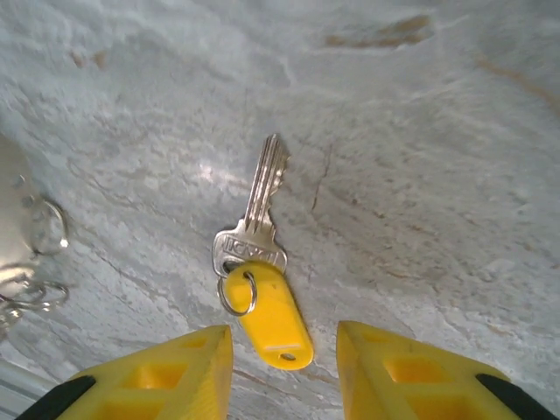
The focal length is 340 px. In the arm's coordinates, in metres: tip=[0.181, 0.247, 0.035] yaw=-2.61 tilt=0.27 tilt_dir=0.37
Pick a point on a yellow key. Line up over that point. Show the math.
Yellow key: at (267, 306)
Where the gripper would land: (302, 289)
Error right in the image ≈ -0.011 m
Error up in the image ≈ -0.006 m
Image right, in the arm's axes = (cos(yaw), sin(yaw)) = (cos(-2.61), sin(-2.61)) = (-0.862, -0.507)
Image up, in the arm's axes = (-sin(yaw), cos(yaw)) = (0.507, -0.862)
Move = error right × image right + error up × image up = -0.011 × (-0.862, -0.507) + (-0.006) × (0.507, -0.862) = (0.006, 0.011) m
Target = tip + move = (0.181, 0.247) + (0.006, 0.011) = (0.187, 0.258) m
Distance to move = √(0.006² + 0.011²) = 0.013 m
Lined up before the move (within 0.02 m)? 0.013 < 0.02, so yes
